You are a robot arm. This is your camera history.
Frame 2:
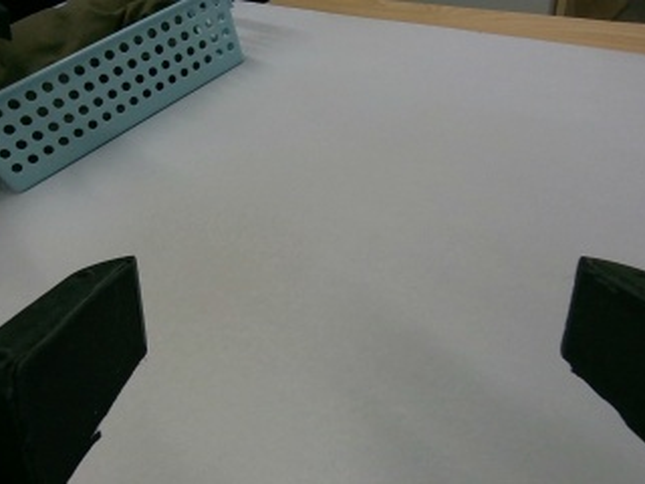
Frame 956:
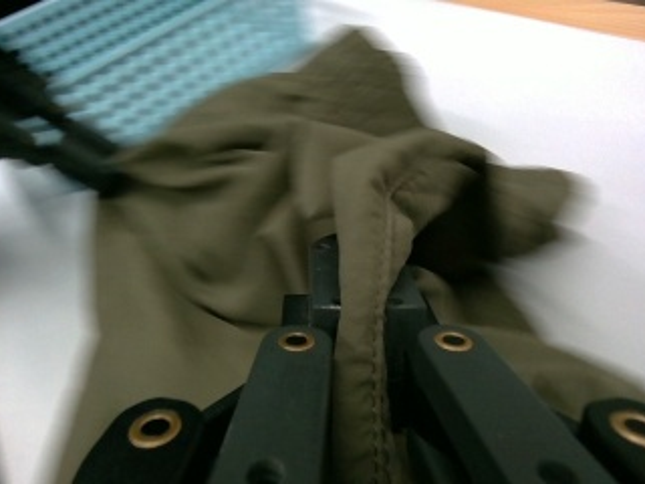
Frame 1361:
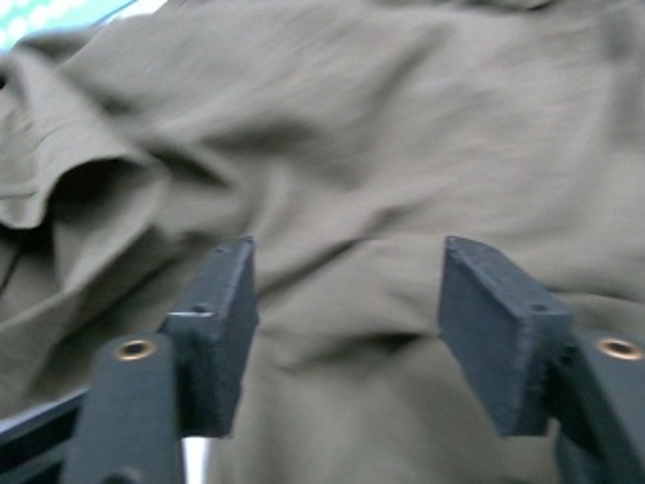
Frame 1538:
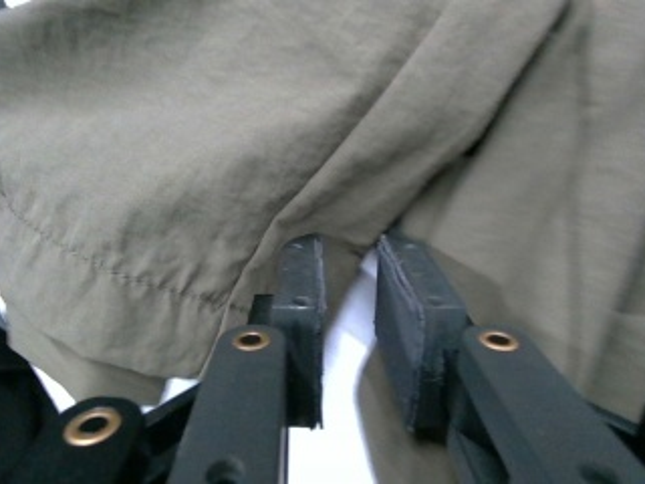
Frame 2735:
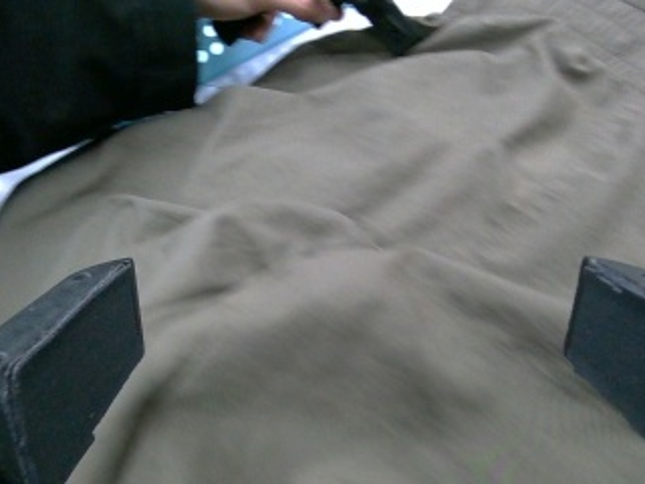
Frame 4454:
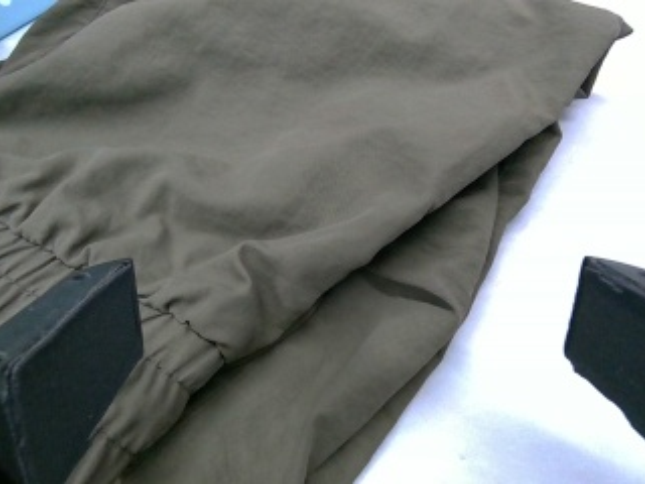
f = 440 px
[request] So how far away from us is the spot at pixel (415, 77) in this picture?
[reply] The distance from the camera to the spot at pixel (415, 77) comes out to 165 mm.
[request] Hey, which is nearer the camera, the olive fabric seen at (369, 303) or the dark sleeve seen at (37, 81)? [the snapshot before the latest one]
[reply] Comparing the olive fabric seen at (369, 303) with the dark sleeve seen at (37, 81), the nearer to the camera is the olive fabric.
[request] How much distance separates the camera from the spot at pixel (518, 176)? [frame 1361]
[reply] Relative to the camera, the spot at pixel (518, 176) sits at a depth of 202 mm.
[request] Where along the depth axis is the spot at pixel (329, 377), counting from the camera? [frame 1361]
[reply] The scene depth at the spot at pixel (329, 377) is 162 mm.
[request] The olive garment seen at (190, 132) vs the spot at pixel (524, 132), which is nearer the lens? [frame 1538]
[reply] The olive garment seen at (190, 132) and the spot at pixel (524, 132) differ in depth, and the closer of them is the spot at pixel (524, 132).
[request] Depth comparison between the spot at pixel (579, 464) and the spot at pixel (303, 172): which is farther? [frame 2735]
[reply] Of the pair the spot at pixel (579, 464) and the spot at pixel (303, 172), the one farther out is the spot at pixel (303, 172).
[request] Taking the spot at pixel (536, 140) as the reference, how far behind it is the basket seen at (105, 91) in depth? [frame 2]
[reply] Taking the spot at pixel (536, 140) as the reference, the basket seen at (105, 91) is farther away by 112 mm.
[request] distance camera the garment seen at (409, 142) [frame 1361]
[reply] Measured from the camera, the garment seen at (409, 142) is 220 mm away.
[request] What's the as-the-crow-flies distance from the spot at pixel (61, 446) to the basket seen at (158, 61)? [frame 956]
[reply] The estimated distance from the basket seen at (158, 61) to the spot at pixel (61, 446) is 295 mm.
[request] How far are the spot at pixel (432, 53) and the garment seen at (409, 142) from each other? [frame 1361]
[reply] Going straight from the spot at pixel (432, 53) to the garment seen at (409, 142) covers 72 mm.
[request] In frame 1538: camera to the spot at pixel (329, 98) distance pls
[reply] Measured from the camera, the spot at pixel (329, 98) is 130 mm away.
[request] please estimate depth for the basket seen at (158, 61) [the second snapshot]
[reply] The basket seen at (158, 61) is at a depth of 363 mm.
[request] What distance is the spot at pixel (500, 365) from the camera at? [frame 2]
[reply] The estimated depth of the spot at pixel (500, 365) from the camera is 187 mm.
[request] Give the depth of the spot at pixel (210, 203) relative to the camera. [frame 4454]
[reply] The distance from the camera to the spot at pixel (210, 203) is 140 mm.
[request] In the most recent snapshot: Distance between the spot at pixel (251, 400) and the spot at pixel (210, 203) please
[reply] The 3D distance between the spot at pixel (251, 400) and the spot at pixel (210, 203) comes to 62 mm.
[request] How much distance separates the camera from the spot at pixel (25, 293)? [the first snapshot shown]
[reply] The spot at pixel (25, 293) is at a depth of 288 mm.
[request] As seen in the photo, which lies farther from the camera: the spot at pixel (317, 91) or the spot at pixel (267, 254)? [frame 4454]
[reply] Out of the spot at pixel (317, 91) and the spot at pixel (267, 254), the one further from the camera is the spot at pixel (317, 91).
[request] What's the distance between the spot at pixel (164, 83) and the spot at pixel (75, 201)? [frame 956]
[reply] The spot at pixel (164, 83) and the spot at pixel (75, 201) are 125 mm apart.
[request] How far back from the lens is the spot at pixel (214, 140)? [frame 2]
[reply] From the lens, the spot at pixel (214, 140) is about 378 mm away.
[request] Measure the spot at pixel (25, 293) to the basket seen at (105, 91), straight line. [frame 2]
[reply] From the spot at pixel (25, 293) to the basket seen at (105, 91) it is 205 mm.
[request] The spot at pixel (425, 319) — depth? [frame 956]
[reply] The distance from the camera to the spot at pixel (425, 319) comes out to 82 mm.
